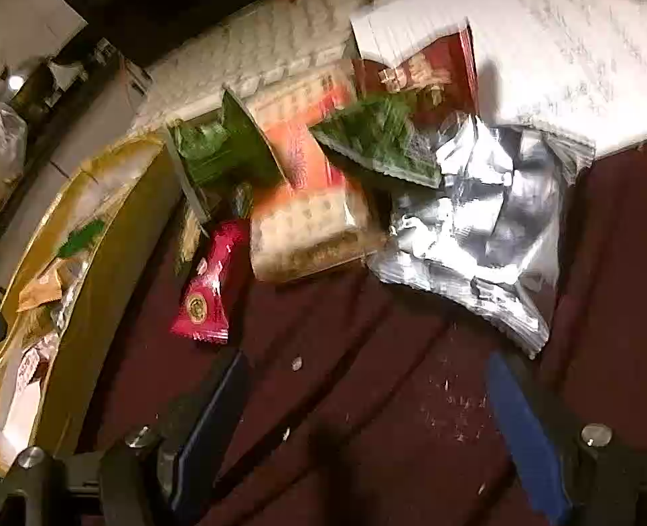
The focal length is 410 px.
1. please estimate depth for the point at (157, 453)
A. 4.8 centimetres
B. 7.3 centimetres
B
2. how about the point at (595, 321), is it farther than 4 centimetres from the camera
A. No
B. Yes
B
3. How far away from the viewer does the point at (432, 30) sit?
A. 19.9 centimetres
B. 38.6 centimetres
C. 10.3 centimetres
A
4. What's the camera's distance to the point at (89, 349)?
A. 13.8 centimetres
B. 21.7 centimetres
B
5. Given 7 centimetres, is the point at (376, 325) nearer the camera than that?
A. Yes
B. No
B
